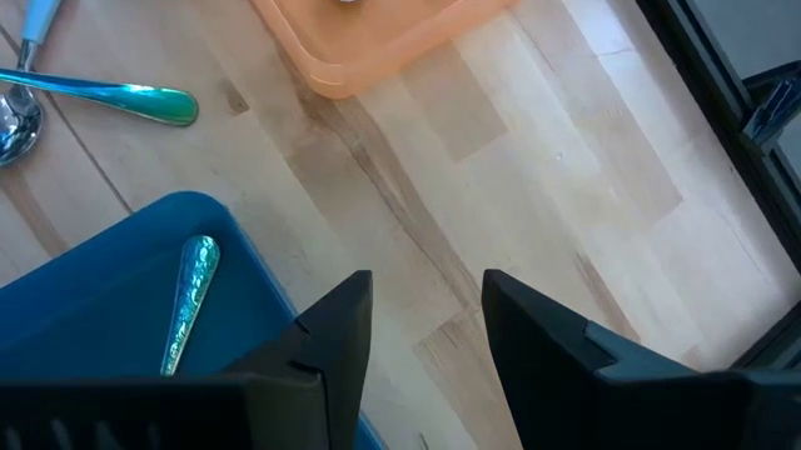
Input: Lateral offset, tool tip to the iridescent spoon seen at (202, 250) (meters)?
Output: 0.118 meters left or so.
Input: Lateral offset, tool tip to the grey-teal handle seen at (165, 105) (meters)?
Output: 0.141 meters left or so.
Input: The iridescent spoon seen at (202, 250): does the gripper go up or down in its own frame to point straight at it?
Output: The gripper should go down.
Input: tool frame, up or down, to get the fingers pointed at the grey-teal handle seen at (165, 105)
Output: You'd move up.
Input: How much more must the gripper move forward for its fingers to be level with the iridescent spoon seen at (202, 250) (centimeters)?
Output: About 10.7 centimeters along the axis.
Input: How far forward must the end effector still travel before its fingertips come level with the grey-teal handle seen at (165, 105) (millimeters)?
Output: Estimated 138 millimeters.
